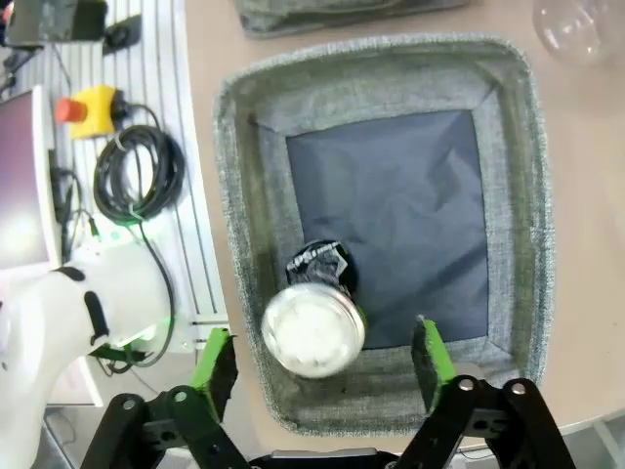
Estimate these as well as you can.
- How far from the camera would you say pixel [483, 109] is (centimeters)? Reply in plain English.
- Along the camera's viewing axis, pixel [483, 109] is 25.3 cm out.
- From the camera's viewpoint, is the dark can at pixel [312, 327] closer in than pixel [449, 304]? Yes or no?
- Yes.
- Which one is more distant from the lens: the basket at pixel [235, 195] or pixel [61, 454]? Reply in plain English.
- In terms of distance to the camera, between the basket at pixel [235, 195] and pixel [61, 454] the larger belongs to pixel [61, 454].
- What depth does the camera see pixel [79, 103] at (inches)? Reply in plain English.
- The estimated depth of pixel [79, 103] from the camera is 16.7 in.
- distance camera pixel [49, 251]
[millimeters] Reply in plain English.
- The z-distance from the camera to pixel [49, 251] is 503 mm.
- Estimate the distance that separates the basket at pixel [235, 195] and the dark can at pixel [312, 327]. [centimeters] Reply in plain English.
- The real-world distance between the basket at pixel [235, 195] and the dark can at pixel [312, 327] is approximately 11.1 cm.
